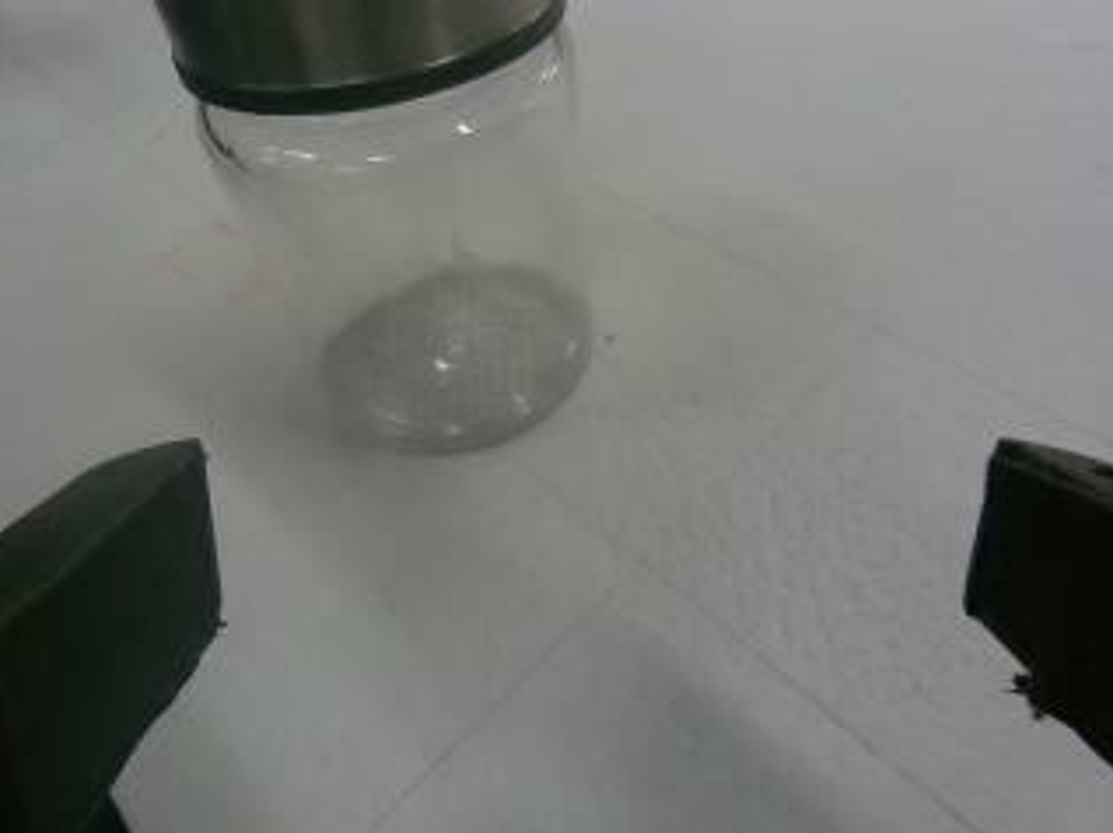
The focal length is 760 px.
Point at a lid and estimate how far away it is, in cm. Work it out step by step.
Location: (278, 57)
Edges: (176, 57), (516, 57)
Size in the image = 516 − 176 = 340 px
Real size ≈ 5.6 cm
Distance = focal length × real size / size in the image = 760 × 5.6 / 340 = 12.5 cm
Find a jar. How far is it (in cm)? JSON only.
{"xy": [393, 173], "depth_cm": 13.2}
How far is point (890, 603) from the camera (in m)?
0.154
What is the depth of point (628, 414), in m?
0.192
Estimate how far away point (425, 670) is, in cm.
15.8
